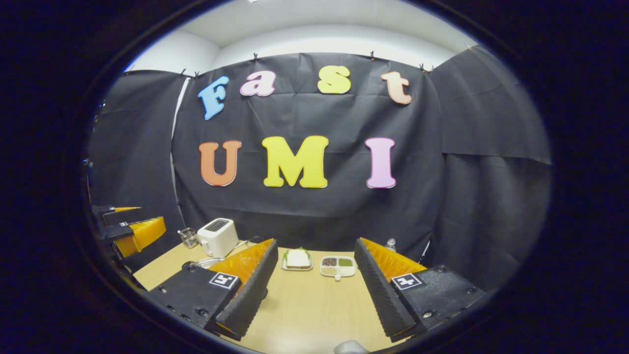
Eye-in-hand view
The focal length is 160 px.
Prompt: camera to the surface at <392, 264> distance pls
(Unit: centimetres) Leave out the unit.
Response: 9.1

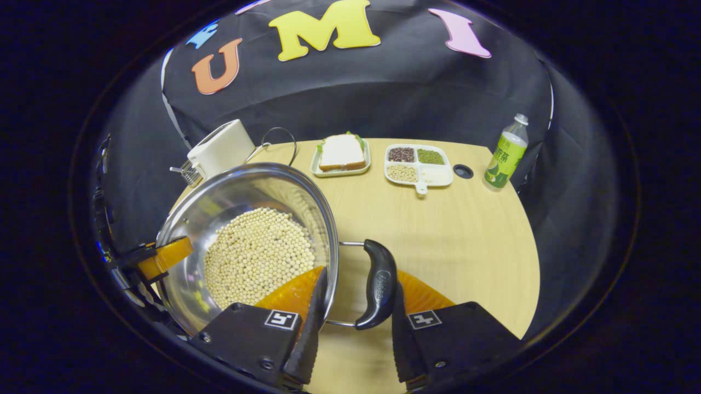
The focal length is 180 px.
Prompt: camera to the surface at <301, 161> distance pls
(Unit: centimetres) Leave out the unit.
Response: 48.7

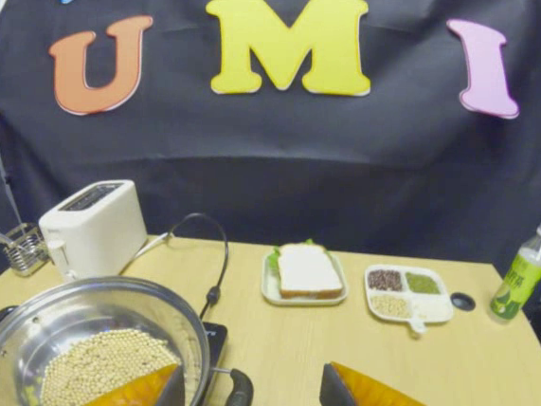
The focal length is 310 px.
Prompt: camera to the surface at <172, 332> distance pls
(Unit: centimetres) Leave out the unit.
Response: 29.2

